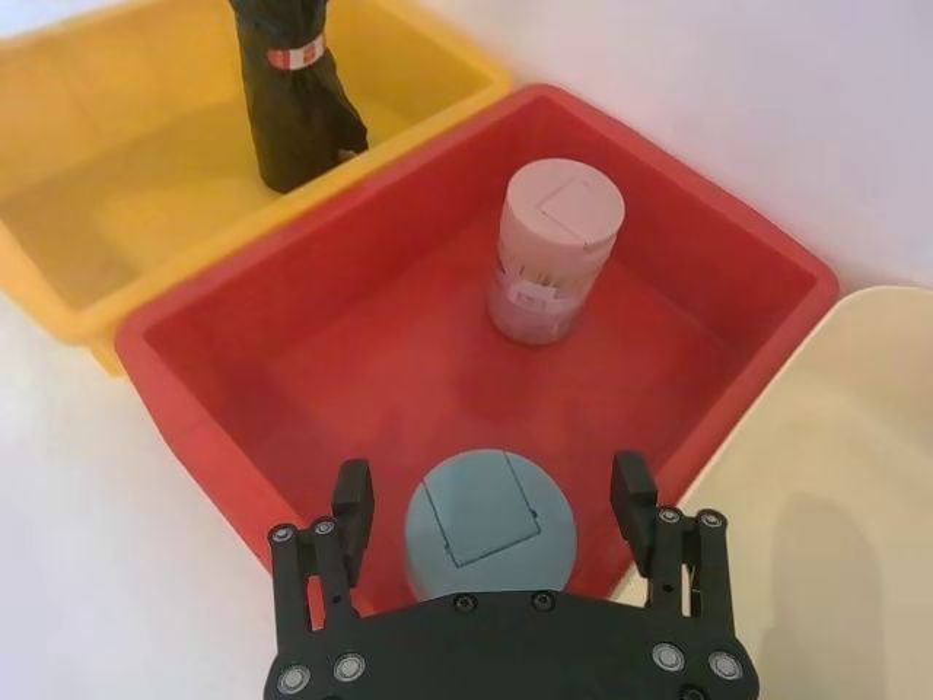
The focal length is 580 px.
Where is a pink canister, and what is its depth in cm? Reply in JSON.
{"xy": [554, 248], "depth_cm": 22.6}
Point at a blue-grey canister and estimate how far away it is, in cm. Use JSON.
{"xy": [481, 525], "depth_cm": 16.3}
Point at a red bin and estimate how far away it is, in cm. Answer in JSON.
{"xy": [263, 314], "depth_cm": 24.1}
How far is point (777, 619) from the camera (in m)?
0.240
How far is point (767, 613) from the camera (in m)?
0.241
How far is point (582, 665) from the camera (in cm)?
10.0
